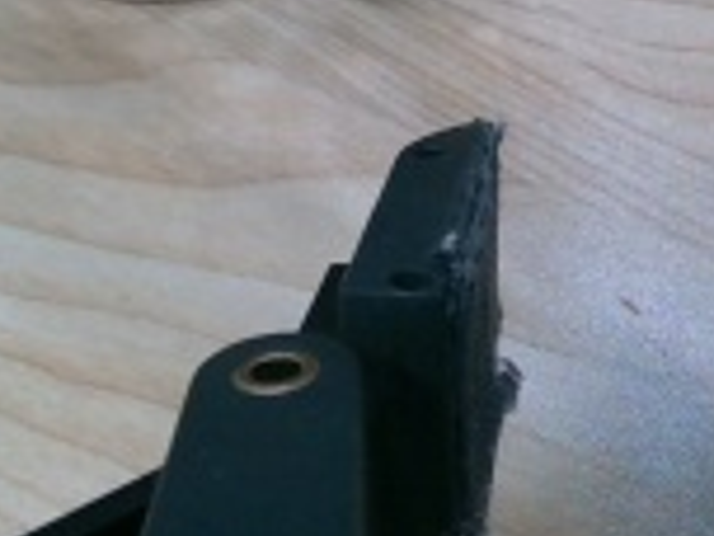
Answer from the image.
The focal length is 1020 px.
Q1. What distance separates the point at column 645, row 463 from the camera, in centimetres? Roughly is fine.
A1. 12 centimetres.

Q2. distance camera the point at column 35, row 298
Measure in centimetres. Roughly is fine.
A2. 15 centimetres.

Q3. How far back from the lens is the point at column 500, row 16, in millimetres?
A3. 157 millimetres.

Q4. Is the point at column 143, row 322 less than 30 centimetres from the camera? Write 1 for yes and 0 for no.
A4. 1

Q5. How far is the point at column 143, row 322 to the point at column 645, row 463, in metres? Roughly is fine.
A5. 0.07 metres.

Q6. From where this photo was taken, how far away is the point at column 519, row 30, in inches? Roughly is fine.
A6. 6 inches.

